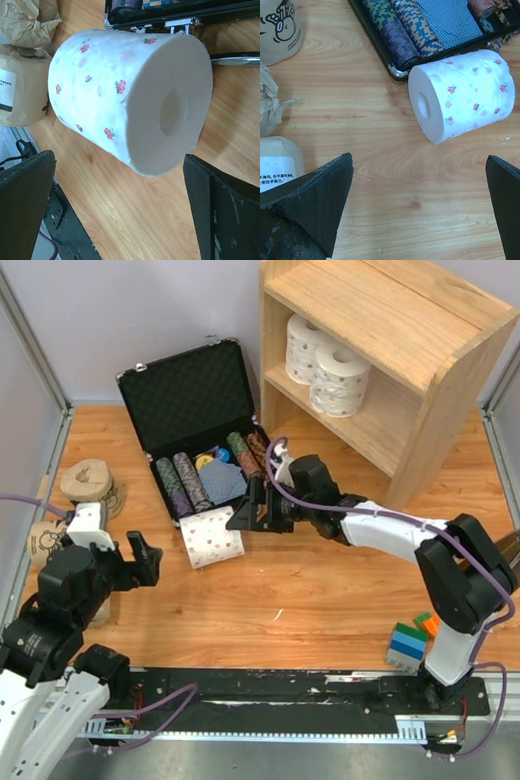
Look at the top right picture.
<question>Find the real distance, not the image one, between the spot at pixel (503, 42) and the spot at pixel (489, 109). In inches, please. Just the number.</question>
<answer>8.9</answer>
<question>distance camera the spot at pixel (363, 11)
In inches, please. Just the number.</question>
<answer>14.7</answer>
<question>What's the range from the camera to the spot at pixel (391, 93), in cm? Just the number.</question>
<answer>37.9</answer>
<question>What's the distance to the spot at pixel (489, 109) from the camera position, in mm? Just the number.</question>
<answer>295</answer>
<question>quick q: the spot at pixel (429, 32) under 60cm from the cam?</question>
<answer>Yes</answer>
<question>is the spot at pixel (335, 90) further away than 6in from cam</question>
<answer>Yes</answer>
